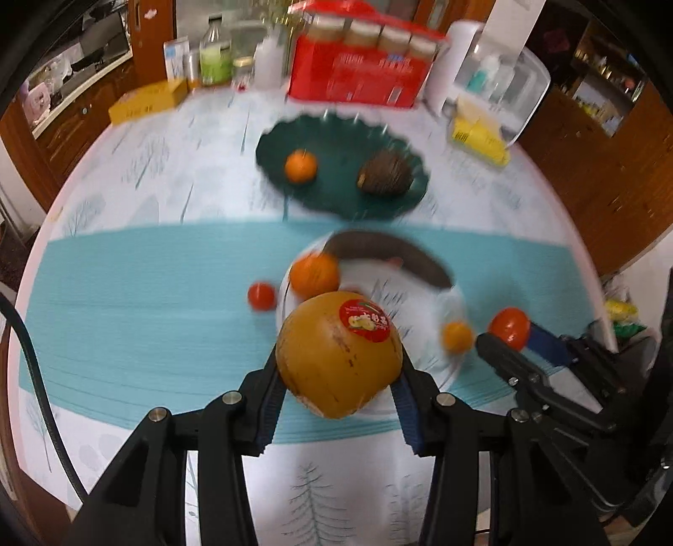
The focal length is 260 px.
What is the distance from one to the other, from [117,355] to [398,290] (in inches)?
11.86

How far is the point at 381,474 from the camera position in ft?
0.597

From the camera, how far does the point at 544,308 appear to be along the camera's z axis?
298 mm

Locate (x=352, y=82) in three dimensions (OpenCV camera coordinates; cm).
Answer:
(3.4, -39.6, 39.3)

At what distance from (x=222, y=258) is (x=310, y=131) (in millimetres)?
252

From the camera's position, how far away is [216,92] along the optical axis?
421 millimetres

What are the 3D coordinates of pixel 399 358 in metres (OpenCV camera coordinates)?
(0.024, 0.027, 0.092)

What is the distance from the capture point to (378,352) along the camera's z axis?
85mm

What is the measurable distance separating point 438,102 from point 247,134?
1.421ft

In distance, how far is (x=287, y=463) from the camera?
176 mm

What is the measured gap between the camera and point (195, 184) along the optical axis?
0.941ft

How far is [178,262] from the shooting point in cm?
23.7

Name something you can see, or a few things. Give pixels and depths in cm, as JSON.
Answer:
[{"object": "dark green scalloped plate", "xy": [337, 147], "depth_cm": 35.1}, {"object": "white printed plate", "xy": [457, 303], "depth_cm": 27.3}, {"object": "table", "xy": [139, 290], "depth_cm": 21.5}, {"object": "red sticker", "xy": [365, 321], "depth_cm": 8.9}, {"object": "blackened banana", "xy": [391, 256], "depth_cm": 25.7}, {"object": "dark avocado", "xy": [385, 179], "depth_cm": 27.9}]

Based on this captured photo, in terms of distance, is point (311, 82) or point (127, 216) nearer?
point (127, 216)

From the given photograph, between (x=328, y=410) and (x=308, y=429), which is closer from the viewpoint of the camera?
(x=328, y=410)

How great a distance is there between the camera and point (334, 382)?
0.081m

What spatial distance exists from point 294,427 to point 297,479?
0.159ft

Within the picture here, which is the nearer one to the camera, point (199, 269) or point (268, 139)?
point (199, 269)
